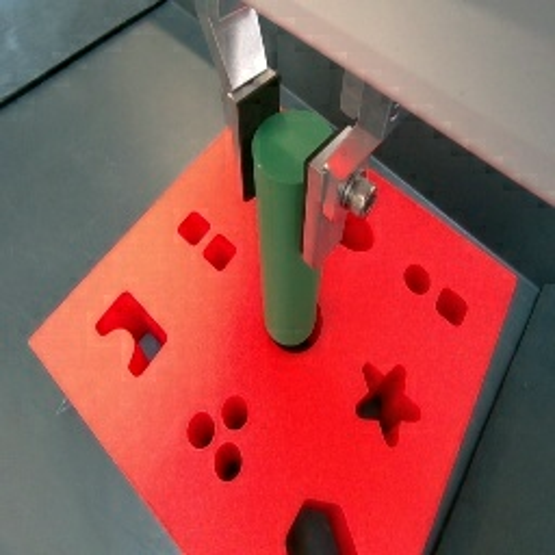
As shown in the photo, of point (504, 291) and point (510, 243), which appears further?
point (510, 243)

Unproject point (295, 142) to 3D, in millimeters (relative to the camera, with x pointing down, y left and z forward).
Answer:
(-39, -9, 129)

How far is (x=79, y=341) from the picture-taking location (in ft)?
0.677

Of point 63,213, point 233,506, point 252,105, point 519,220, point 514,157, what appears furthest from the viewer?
point 63,213

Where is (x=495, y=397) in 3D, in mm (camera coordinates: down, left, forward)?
(67, -166, 249)

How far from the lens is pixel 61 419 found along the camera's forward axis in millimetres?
237

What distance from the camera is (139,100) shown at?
366 mm

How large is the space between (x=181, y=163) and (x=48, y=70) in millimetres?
192

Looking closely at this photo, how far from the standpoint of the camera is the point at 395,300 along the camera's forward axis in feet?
0.731

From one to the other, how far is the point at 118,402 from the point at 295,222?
0.438 ft

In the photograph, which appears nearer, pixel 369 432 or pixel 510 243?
pixel 369 432

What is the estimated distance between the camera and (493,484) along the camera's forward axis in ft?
0.684

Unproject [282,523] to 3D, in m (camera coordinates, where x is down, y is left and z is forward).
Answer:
(0.094, -0.006, 0.172)

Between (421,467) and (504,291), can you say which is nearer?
(421,467)

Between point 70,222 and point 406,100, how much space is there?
1.019ft

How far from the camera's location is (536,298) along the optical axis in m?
0.283

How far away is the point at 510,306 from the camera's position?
279 millimetres

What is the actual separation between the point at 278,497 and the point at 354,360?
0.241 feet

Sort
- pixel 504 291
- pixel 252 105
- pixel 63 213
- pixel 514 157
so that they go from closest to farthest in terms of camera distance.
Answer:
pixel 514 157 < pixel 252 105 < pixel 504 291 < pixel 63 213

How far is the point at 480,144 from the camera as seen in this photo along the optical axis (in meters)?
0.067

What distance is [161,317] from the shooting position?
0.214m

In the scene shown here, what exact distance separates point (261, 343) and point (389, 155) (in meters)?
0.206

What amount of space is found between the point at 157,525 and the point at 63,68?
1.259 feet
